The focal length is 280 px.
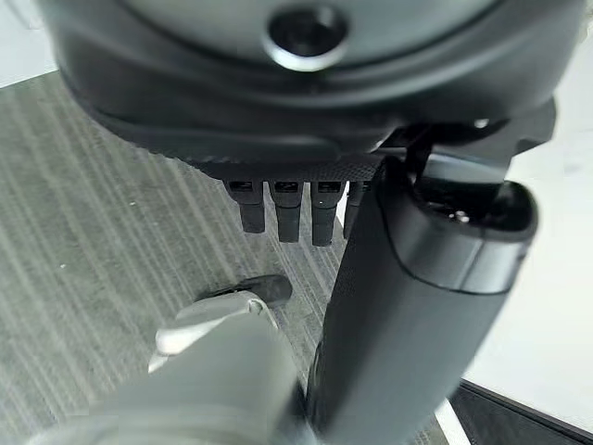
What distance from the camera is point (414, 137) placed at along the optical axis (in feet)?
0.20

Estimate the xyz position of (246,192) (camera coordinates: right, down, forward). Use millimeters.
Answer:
(-28, -19, 125)

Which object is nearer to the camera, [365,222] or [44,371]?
[365,222]

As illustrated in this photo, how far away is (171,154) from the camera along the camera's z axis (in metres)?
0.07

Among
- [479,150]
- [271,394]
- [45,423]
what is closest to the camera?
[479,150]

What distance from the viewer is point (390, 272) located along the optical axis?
2.59 inches

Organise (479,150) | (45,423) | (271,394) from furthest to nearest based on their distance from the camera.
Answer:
(45,423) > (271,394) > (479,150)

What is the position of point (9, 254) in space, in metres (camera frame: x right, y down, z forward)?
(-0.518, 0.034, 0.478)

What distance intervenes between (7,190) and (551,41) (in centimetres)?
71.0

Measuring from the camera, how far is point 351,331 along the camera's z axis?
7.9cm

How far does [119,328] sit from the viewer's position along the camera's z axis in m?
0.51

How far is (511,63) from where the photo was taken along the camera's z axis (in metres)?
0.04

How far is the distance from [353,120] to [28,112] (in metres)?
0.68

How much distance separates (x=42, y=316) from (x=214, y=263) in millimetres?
297

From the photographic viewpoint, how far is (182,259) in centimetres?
52.7

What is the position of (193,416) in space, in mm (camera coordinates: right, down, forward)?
(-41, 63, 98)

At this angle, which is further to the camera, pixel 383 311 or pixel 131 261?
pixel 131 261

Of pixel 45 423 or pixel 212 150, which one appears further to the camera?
pixel 45 423

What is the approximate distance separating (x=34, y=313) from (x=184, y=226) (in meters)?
0.29

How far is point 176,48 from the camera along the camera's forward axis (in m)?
0.05

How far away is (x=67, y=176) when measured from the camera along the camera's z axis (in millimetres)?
488

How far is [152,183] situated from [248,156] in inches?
21.12

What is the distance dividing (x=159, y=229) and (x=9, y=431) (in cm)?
41.5
